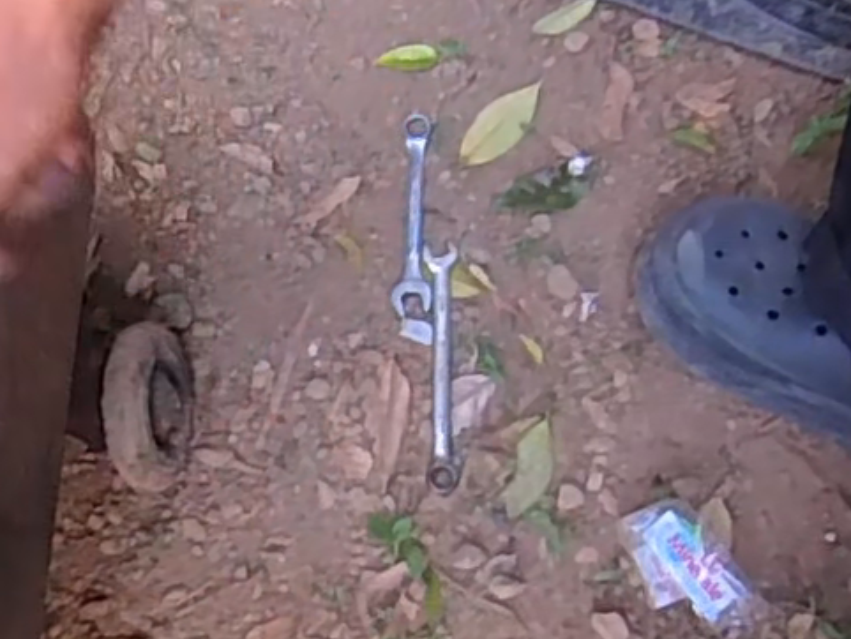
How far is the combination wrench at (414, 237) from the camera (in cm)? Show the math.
Edges: (413, 114), (410, 319)
Physical size across the view ≈ 13.7 cm
Size in pixels = √((413 − 410)² + (319 − 114)²) = 205 px
Focal length ≈ 1070 px
Distance from the camera = focal length × physical size / size in pixels = 1070 × 13.7 / 205 = 71.5 cm
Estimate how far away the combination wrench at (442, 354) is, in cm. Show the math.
Edges: (442, 255), (443, 493)
Physical size across the view ≈ 15.0 cm
Size in pixels = √((443 − 442)² + (493 − 255)²) = 238 px
Distance from the camera = focal length × physical size / size in pixels = 1070 × 15.0 / 238 = 67.4 cm
